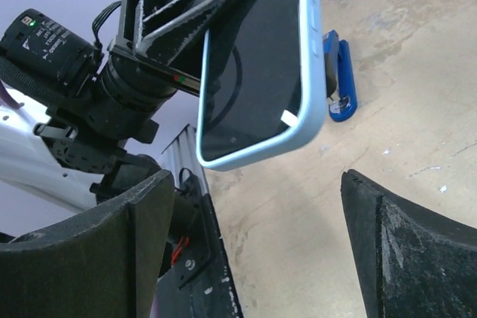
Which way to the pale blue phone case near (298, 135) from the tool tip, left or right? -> right
